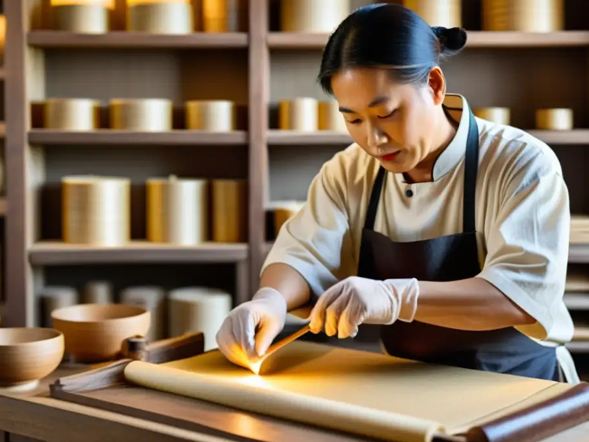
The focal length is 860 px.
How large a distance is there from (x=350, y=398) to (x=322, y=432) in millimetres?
174

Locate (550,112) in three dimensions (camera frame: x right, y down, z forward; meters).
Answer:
(1.09, -0.46, 3.61)

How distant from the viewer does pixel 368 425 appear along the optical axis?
1.41 meters

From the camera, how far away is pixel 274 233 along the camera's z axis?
3.71 metres

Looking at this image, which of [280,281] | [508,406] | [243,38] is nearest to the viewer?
[508,406]

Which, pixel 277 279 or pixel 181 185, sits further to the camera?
pixel 181 185

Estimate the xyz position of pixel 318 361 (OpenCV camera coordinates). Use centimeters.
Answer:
(6, 32, 194)

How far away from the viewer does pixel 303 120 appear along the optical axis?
3652mm

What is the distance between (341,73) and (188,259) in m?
1.86

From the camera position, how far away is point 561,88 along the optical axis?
390 cm

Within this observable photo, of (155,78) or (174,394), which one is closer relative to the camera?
(174,394)

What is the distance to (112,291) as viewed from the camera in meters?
3.97

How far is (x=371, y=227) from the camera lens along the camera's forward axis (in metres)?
2.29

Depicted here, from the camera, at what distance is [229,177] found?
3.99 m

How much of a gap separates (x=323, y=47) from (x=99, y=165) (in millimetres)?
1182

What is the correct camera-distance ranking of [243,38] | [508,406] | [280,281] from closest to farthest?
1. [508,406]
2. [280,281]
3. [243,38]

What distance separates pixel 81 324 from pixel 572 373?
127 centimetres

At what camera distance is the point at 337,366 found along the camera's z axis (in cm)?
189

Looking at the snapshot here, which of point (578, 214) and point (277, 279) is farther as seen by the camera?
point (578, 214)

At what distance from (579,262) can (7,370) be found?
8.51ft

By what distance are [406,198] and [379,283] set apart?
0.42 meters

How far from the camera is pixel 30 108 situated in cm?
373

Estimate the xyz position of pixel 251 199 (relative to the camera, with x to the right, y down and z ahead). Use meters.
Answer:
(-0.18, -0.09, 3.64)
